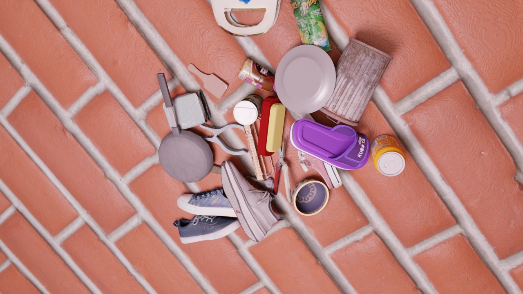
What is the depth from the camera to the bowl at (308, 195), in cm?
112.7
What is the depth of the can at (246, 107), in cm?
105.5
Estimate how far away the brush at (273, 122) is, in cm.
107.1
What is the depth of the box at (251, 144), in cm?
111.7
